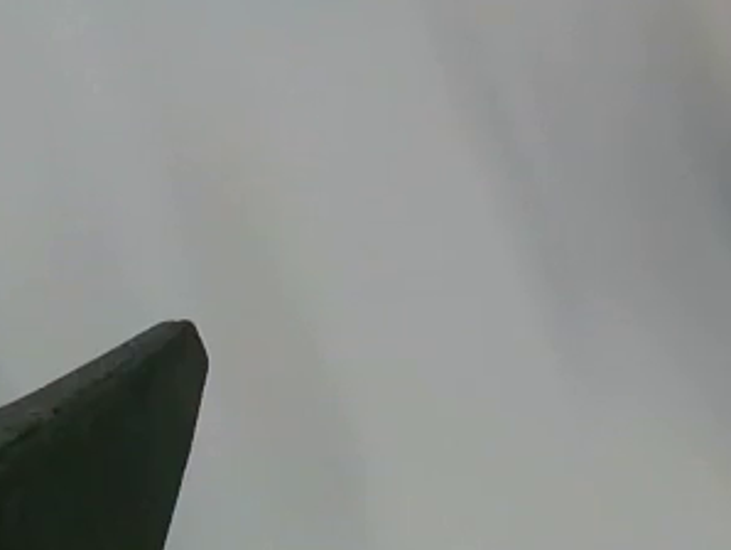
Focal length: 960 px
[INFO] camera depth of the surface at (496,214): 46.2 centimetres
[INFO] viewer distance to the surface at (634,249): 47.2 centimetres
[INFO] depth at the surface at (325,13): 47.2 centimetres
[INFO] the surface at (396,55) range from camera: 47.4 centimetres
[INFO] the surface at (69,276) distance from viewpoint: 41.7 centimetres
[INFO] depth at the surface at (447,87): 47.5 centimetres
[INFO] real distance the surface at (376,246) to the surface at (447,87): 9.3 centimetres
